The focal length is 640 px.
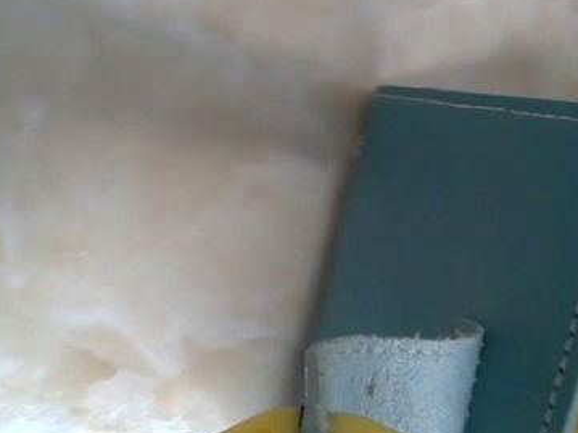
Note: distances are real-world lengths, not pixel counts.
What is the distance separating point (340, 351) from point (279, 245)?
0.063 meters

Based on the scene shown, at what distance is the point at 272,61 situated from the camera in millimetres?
147

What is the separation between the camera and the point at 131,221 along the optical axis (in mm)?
137

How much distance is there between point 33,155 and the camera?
0.408ft

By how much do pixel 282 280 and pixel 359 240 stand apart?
0.023 metres

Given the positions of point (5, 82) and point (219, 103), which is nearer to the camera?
point (5, 82)

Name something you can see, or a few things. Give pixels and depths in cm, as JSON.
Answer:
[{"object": "card holder", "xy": [490, 251], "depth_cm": 11.5}]

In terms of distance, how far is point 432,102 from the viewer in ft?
0.451

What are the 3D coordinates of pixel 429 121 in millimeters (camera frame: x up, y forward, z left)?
(21, 137, -31)

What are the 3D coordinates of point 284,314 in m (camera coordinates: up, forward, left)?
(-0.025, 0.164, 0.001)

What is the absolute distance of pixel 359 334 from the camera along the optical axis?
0.144 metres

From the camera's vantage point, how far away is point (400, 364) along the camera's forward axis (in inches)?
4.01

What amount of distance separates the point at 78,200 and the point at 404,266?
0.228 feet

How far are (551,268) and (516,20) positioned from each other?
11.0 centimetres

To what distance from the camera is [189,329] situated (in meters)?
0.151

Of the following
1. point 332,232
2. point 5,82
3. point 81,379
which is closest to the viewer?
point 5,82

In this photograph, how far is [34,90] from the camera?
122mm

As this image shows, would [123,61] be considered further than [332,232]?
No
